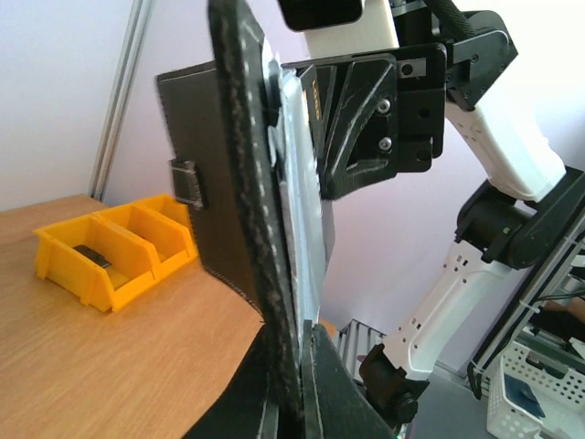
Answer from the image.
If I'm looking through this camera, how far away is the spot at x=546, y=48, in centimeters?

63.2 cm

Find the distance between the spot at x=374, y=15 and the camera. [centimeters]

18.2 cm

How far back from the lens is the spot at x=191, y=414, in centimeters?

47.2 cm

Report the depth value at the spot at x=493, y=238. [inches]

16.8 in

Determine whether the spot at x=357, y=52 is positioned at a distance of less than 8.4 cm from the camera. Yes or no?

no

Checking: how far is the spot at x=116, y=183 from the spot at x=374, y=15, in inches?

34.8 in

